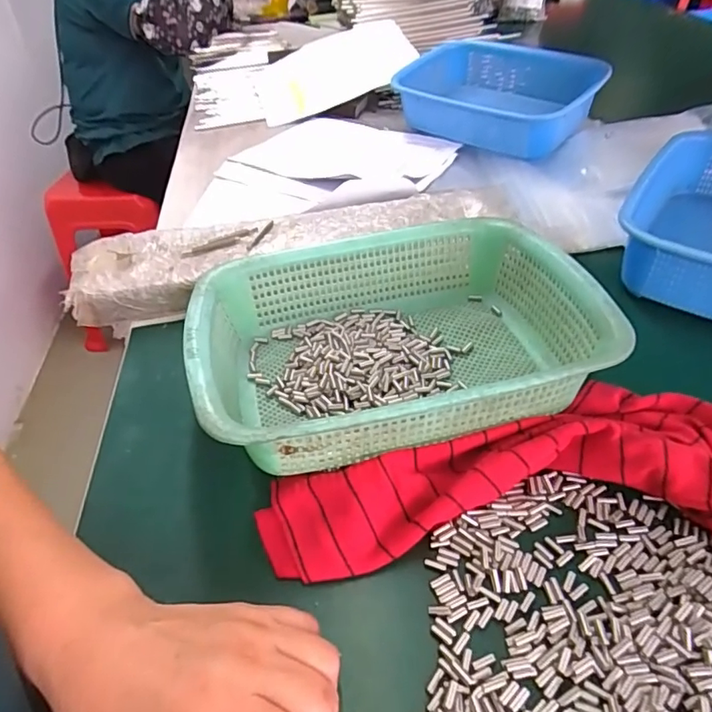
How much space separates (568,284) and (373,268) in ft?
0.561

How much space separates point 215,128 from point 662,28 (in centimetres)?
118.8

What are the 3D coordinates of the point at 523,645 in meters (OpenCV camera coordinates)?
(0.091, 0.158, 0.286)

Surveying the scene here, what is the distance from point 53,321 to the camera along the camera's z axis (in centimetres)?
159.9

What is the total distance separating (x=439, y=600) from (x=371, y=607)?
4.1cm

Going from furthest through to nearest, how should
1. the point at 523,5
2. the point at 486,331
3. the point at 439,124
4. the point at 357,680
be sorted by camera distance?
the point at 523,5, the point at 439,124, the point at 486,331, the point at 357,680

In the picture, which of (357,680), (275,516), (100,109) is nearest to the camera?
(357,680)

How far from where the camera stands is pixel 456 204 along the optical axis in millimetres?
592

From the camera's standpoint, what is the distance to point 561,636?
0.942 feet

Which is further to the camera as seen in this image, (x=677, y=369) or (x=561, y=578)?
(x=677, y=369)

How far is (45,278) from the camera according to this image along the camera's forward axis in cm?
154.0

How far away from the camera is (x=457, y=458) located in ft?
1.190

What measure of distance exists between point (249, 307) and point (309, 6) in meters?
1.444

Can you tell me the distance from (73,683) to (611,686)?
25.8 centimetres

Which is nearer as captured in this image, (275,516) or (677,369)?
(275,516)

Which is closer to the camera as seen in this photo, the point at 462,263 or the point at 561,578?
the point at 561,578

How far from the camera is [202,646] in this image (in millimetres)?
236

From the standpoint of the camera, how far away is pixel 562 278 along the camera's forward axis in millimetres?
414

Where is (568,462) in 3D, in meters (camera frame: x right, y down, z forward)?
(0.147, 0.074, 0.364)

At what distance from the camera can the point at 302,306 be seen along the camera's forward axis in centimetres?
49.2

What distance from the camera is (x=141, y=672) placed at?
0.735 feet

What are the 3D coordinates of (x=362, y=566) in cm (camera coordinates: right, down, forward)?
(0.4, 12.9, 32.3)

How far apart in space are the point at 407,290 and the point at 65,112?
53.92 inches
